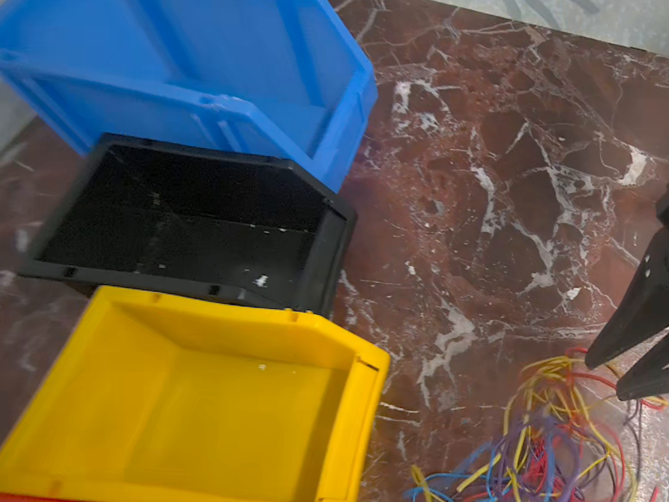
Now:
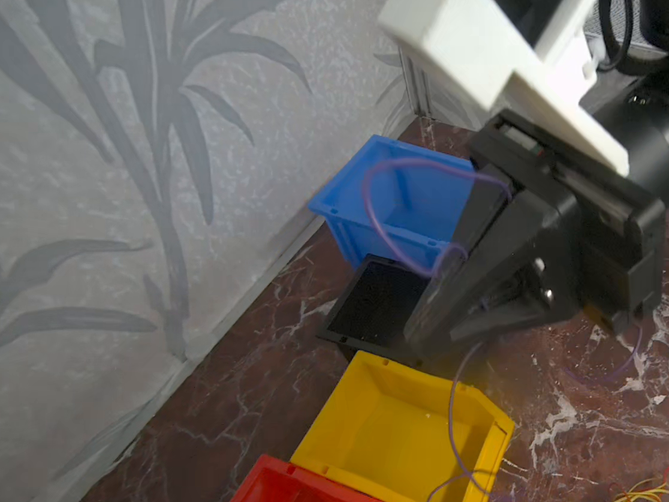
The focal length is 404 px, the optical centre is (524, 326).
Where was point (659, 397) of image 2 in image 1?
[573, 291]
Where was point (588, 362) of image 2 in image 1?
[483, 261]
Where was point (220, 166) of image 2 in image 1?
out of view
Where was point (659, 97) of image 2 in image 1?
moved
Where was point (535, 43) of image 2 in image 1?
out of view
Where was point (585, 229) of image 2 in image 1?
moved
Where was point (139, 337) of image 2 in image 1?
out of view
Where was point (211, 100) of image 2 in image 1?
out of view
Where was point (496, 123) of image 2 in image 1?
moved
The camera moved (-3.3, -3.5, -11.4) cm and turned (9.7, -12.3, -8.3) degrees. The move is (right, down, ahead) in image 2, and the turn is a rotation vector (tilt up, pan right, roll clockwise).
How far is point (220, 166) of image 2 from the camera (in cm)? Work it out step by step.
In image 1: out of view, so can't triangulate
Depth by eye ≈ 51.3 cm
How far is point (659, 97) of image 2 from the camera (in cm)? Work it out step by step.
In image 1: it moved, so can't triangulate
Depth by eye ≈ 17.5 cm
